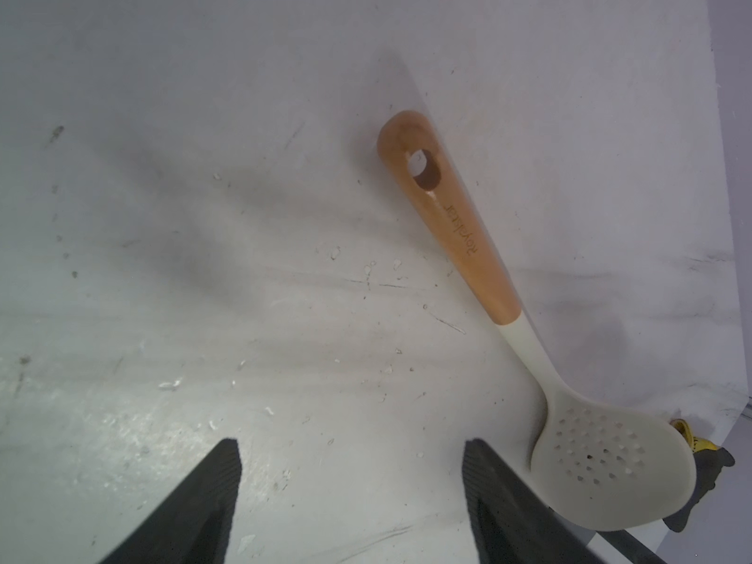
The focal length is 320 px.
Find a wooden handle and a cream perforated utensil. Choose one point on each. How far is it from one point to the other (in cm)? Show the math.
Wooden handle: pixel (436, 194), depth ≈ 12.9 cm
Cream perforated utensil: pixel (612, 466), depth ≈ 24.6 cm
Offset in the image plane ≈ 23.7 cm
Depth offset = 24.6 - 12.9 = 11.7 cm
Total distance = sqrt(offset in the image plane^2 + depth offset^2) = sqrt(23.7^2 + 11.7^2) = 26.4 cm
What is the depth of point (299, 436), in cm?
15.6
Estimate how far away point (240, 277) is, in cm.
12.5
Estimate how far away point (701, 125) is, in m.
0.25
